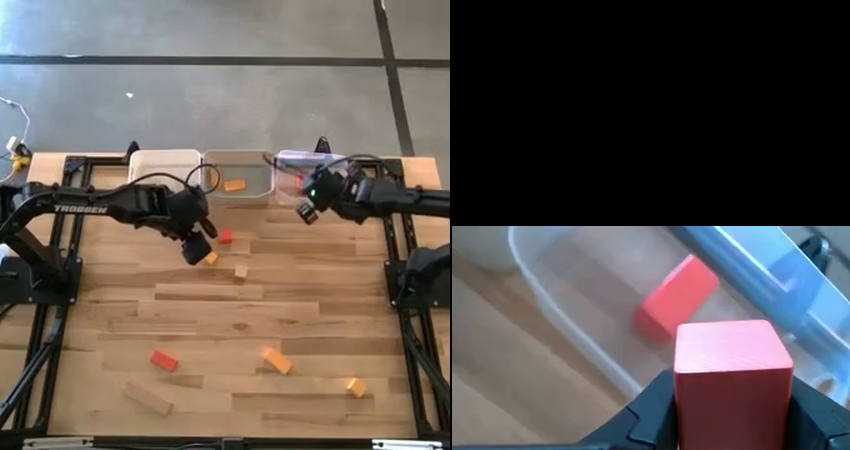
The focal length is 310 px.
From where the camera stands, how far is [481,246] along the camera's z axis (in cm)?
18.4

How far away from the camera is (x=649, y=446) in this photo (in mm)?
63

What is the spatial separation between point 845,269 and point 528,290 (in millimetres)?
1869

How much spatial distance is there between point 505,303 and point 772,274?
189 millimetres

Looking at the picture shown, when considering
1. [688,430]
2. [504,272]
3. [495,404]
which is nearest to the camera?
[688,430]

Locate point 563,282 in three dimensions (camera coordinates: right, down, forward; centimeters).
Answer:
(-6.0, -3.9, 22.6)

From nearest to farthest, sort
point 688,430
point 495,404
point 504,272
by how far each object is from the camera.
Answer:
point 688,430 → point 495,404 → point 504,272

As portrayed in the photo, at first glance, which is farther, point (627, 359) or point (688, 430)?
point (627, 359)

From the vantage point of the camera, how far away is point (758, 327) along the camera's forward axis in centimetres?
9.1

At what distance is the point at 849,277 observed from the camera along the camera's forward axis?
1.609m

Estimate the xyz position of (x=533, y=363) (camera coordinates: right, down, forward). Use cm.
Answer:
(-7.3, 1.6, 20.7)

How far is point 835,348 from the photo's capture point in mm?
231

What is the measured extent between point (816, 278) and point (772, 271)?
0.038 meters

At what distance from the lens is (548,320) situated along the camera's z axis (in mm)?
217

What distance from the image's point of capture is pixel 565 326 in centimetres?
21.6

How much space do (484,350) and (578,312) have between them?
0.196ft

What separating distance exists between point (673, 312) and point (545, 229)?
0.295 feet

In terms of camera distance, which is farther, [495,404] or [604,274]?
[604,274]

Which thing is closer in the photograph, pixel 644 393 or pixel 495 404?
pixel 644 393

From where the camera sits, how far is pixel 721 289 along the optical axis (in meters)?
0.260

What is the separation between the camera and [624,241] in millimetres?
247

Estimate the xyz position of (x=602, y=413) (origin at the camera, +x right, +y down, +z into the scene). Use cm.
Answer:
(-3.0, 4.9, 20.9)

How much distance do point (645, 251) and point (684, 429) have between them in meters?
0.192
